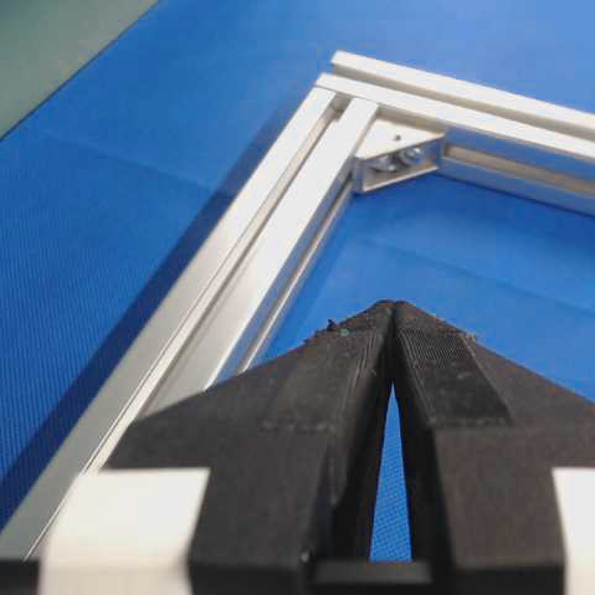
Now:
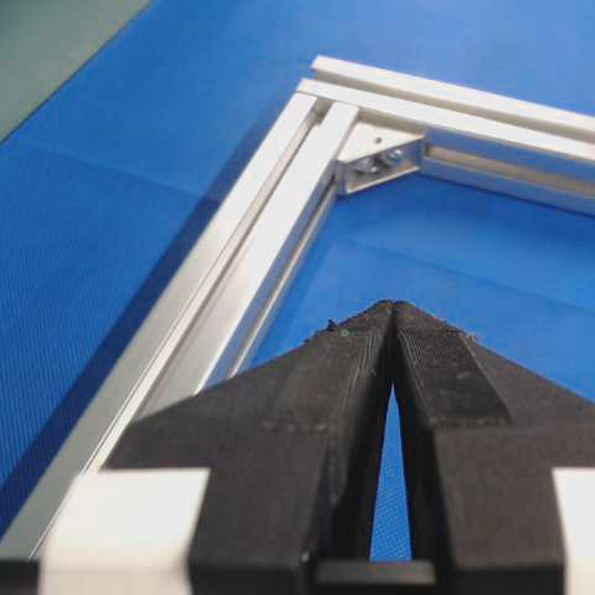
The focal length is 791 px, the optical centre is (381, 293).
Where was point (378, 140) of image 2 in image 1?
[397, 138]
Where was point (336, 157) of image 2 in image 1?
[353, 153]
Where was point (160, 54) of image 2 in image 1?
[176, 45]
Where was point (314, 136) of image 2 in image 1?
[332, 131]
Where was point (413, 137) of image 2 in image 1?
[432, 135]
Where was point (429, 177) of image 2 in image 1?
[447, 177]
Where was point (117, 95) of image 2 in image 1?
[131, 85]
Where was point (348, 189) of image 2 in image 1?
[365, 187]
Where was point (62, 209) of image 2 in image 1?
[72, 199]
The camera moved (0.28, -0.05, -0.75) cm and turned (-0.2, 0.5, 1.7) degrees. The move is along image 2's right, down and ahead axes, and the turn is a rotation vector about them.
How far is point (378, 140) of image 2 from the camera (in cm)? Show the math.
Same point in image 1: (397, 138)
Lens distortion: small
Without the rotation = (397, 138) rotated by (0.2, -0.5, -1.7) degrees = (385, 135)
Disparity in x = 385 - 378 = 7 px, too small to triangulate
Depth by eye ~ 32.4 cm
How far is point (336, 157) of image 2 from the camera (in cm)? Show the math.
Same point in image 1: (353, 153)
Lens distortion: small
Without the rotation = (353, 153) rotated by (0.2, -0.5, -1.7) degrees = (342, 151)
Disparity in x = 342 - 336 = 6 px, too small to triangulate
Depth by eye ~ 31.2 cm
